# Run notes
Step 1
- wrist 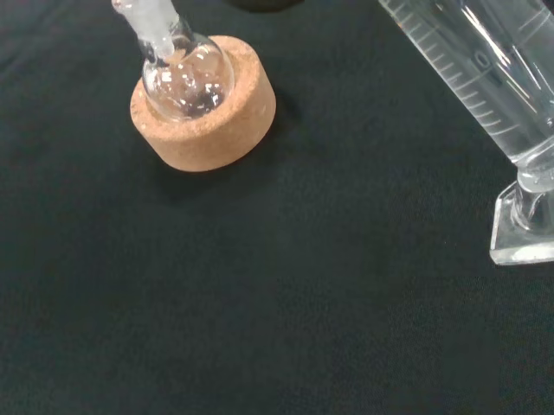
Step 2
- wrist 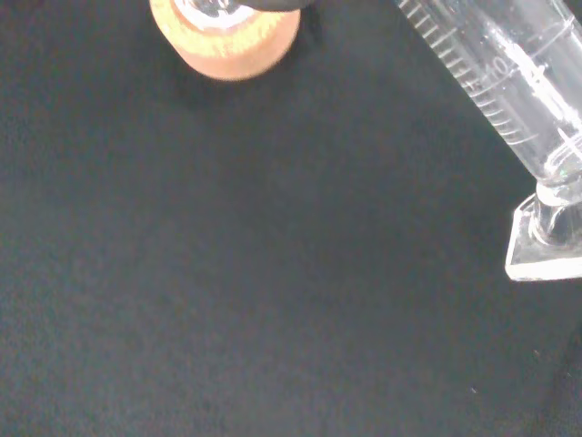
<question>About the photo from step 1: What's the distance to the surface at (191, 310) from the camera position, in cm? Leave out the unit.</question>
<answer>25</answer>
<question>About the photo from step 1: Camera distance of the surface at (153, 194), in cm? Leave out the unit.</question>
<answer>30</answer>
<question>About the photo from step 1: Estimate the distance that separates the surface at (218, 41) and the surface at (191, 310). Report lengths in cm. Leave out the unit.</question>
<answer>16</answer>
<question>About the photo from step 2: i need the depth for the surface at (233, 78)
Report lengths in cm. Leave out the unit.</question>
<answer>32</answer>
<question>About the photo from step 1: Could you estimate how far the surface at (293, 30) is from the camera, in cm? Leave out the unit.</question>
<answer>34</answer>
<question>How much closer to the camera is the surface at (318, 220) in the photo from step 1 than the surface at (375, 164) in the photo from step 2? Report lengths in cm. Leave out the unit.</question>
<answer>5</answer>
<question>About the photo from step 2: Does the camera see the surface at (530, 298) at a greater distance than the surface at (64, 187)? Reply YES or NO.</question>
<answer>NO.</answer>
